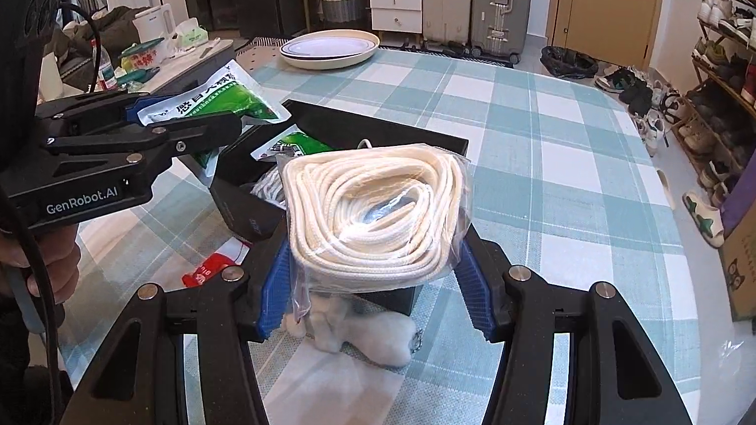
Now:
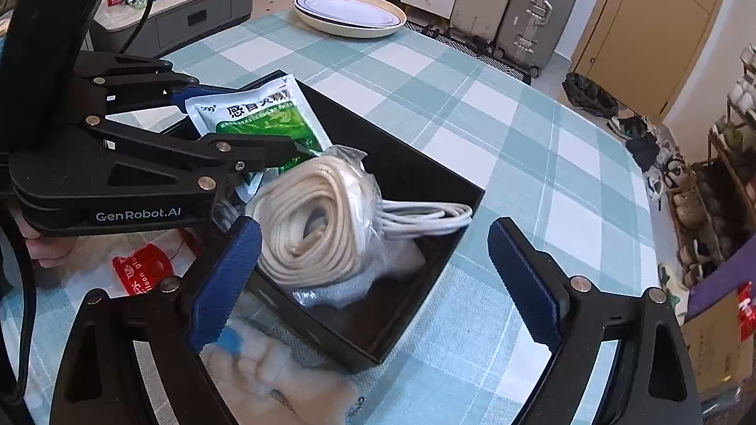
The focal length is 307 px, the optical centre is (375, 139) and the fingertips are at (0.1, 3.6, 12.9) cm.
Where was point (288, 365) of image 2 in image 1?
[351, 317]
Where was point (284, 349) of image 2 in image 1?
[345, 302]
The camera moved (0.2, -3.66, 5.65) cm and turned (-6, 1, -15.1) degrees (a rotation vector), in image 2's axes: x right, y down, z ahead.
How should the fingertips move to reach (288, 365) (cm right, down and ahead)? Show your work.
In image 1: (351, 317)
Lens distortion: too large to triangulate
Depth ≈ 12.6 cm
Right of the camera ≈ -4.7 cm
Down from the camera ≈ 12.1 cm
From the fingertips = (right, down, depth) - fingertips = (-4.7, 12.1, 12.6) - (0.1, 3.6, 12.9) = (-4.8, 8.5, -0.3) cm
If I closed now, would that point be between the fingertips? no
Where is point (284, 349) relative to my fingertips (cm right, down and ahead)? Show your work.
In image 1: (345, 302)
Lens distortion: too large to triangulate
Depth ≈ 12.9 cm
Right of the camera ≈ -4.9 cm
Down from the camera ≈ 11.1 cm
From the fingertips = (right, down, depth) - fingertips = (-4.9, 11.1, 12.9) - (0.1, 3.6, 12.9) = (-5.0, 7.5, 0.0) cm
If I closed now, would that point be between the fingertips? no
